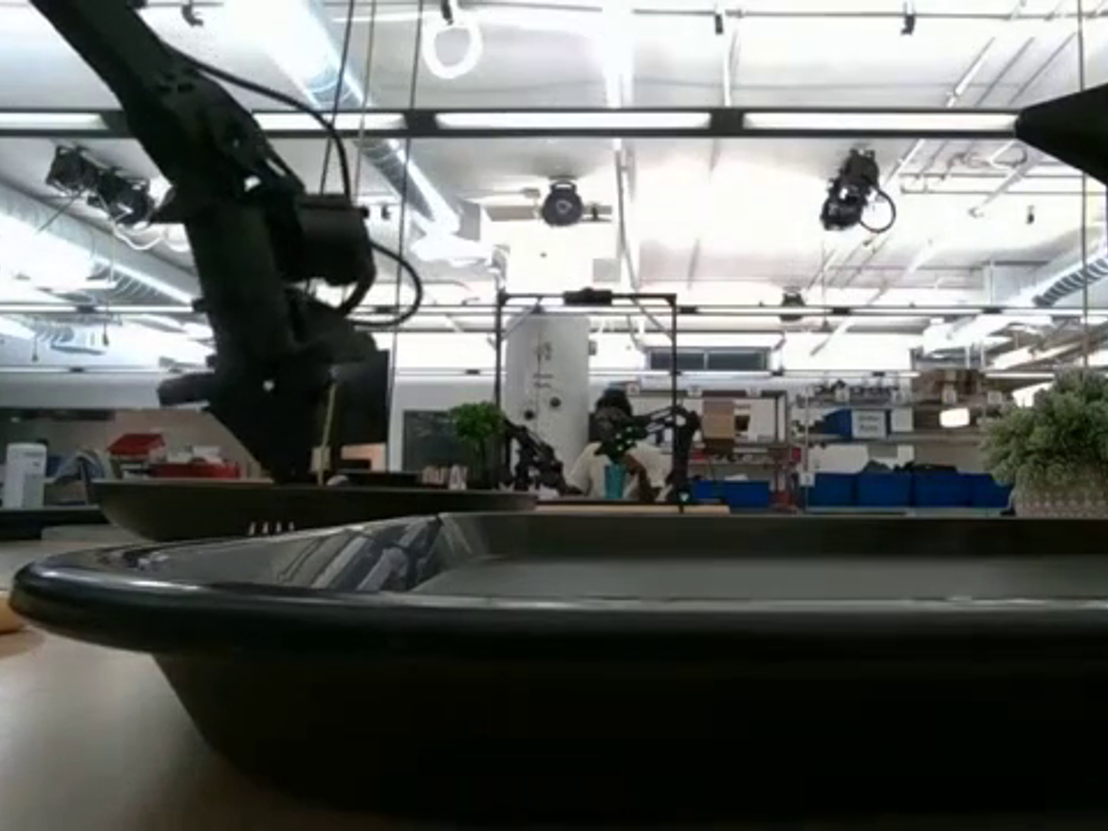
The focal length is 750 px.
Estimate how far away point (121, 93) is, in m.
0.52
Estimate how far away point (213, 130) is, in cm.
52.5
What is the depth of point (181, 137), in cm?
51.8
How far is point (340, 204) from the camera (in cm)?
63.0
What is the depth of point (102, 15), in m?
0.49
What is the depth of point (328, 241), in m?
0.60
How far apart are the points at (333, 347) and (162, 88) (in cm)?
20.7
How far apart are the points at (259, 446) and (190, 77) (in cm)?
26.4
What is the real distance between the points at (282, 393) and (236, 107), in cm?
20.8
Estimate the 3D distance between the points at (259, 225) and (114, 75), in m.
0.13
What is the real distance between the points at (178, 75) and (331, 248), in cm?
14.9
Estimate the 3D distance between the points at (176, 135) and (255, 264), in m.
0.10
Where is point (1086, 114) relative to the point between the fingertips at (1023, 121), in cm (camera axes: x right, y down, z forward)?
2.1, 0.4, -2.0
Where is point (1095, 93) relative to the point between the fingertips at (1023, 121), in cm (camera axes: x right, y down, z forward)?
2.6, -0.6, -1.9
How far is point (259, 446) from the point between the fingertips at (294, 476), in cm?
3.4
